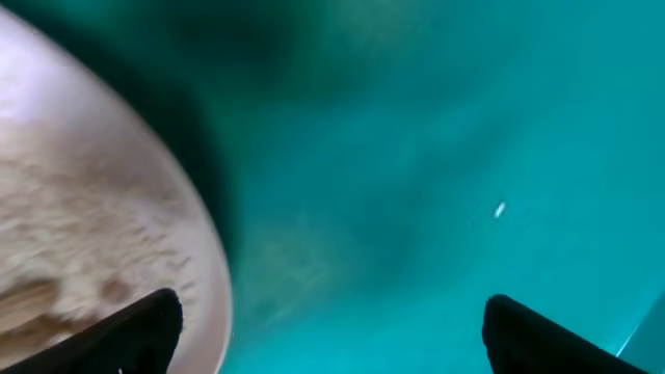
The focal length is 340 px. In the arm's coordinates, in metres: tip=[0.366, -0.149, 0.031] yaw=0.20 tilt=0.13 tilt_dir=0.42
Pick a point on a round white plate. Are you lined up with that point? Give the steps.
Round white plate: at (54, 97)
Going straight down, the gripper lands at: (319, 240)
Gap right in the image ≈ -0.071 m
Gap up in the image ≈ 0.054 m
Image right, in the arm's axes = (cos(yaw), sin(yaw)) = (cos(0.20), sin(0.20)) = (0.980, 0.199)
Image up, in the arm's axes = (-sin(yaw), cos(yaw)) = (-0.199, 0.980)
Move = gap right × image right + gap up × image up = -0.071 × (0.980, 0.199) + 0.054 × (-0.199, 0.980) = (-0.080, 0.039) m
Target = tip + move = (0.366, -0.149) + (-0.080, 0.039) = (0.286, -0.110) m
Length of the move = √((-0.080)² + 0.039²) = 0.089 m
Lined up (within 0.02 m)? 0.089 ≥ 0.02, so no
